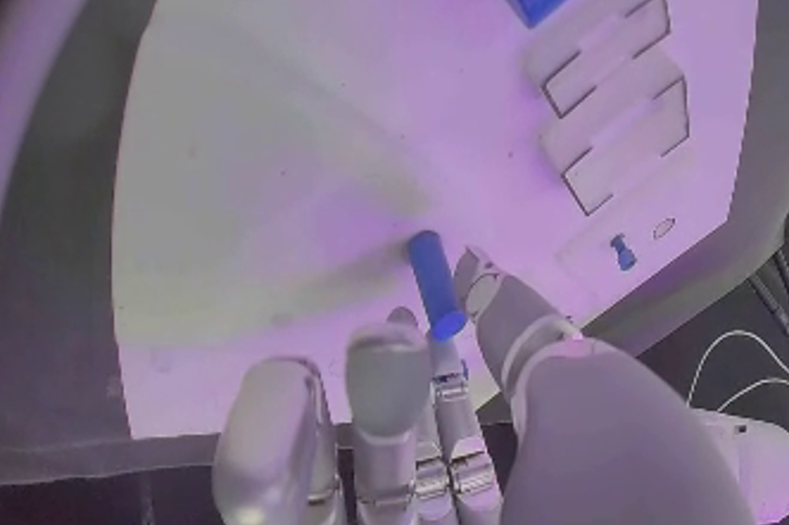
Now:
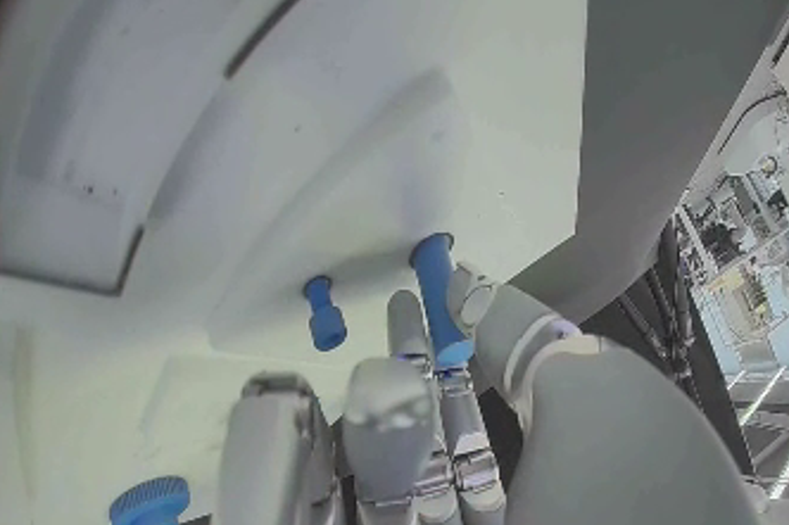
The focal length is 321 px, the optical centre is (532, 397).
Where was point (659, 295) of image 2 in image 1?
[786, 275]
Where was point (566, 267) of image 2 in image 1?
[716, 245]
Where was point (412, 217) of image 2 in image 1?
[656, 209]
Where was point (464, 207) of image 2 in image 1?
[676, 205]
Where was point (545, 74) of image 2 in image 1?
[720, 141]
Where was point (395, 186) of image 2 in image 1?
[655, 194]
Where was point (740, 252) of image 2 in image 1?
out of view
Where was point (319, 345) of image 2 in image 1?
[618, 266]
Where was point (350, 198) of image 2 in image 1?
[640, 198]
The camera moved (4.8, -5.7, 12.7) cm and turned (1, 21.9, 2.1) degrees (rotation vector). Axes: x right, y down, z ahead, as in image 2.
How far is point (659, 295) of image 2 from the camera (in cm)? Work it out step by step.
In image 1: (786, 275)
Lens distortion: too large to triangulate
Depth by eye ≈ 67.8 cm
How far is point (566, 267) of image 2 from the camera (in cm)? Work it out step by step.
In image 1: (716, 245)
Lens distortion: too large to triangulate
Depth by eye ≈ 28.8 cm
